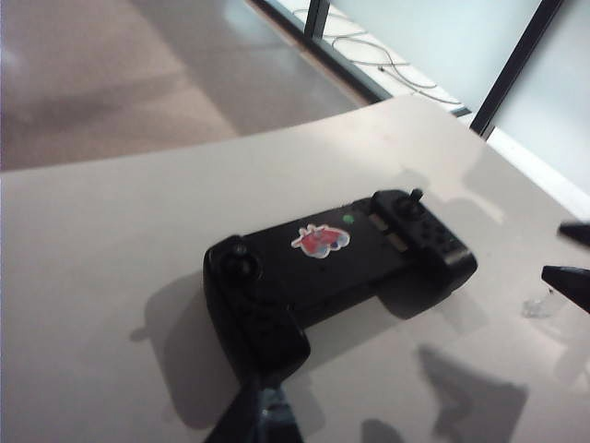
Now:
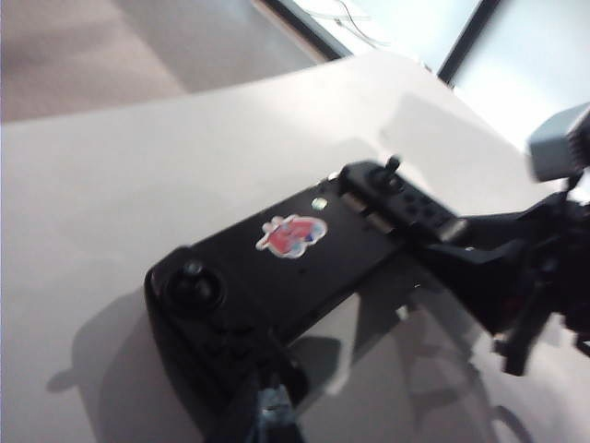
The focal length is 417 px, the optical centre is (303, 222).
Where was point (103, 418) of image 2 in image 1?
[168, 363]
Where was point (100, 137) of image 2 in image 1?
[171, 162]
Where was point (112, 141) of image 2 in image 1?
[180, 165]
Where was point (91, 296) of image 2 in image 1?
[161, 277]
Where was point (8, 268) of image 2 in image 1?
[103, 253]
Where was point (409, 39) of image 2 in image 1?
[448, 82]
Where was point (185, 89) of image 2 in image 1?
[237, 133]
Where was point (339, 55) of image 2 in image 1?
[380, 99]
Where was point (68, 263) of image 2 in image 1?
[145, 252]
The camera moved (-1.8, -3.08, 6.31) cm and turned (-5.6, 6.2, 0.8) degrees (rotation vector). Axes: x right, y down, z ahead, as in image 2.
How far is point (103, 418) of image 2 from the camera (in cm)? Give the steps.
Same point in image 1: (168, 363)
Lens distortion: small
Corrected for the turn = (168, 363) rotated by (5.6, -6.2, -0.8) degrees = (123, 326)
Shift in y = 326 - 418 = -92 px
Pixels from centre = 326 - 222 = 104 px
Depth = (focal length · move down - pixels from centre · move ahead) / shift = (417 · (-3.08) - 104 · 6.31) / (-92) = (-1284.36 - 656.24) / (-92) = -1940.6 / (-92) = 21.1 cm
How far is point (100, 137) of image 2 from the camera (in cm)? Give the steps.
Same point in image 1: (171, 162)
Lens distortion: small
Corrected for the turn = (171, 162) rotated by (5.6, -6.2, -0.8) degrees = (115, 118)
Shift in y = 118 - 137 = -19 px
Pixels from centre = 118 - 222 = -104 px
Depth = (focal length · move down - pixels from centre · move ahead) / shift = (417 · (-3.08) - (-104) · 6.31) / (-19) = (-1284.36 - (-656.24)) / (-19) = -628.12 / (-19) = 33.1 cm
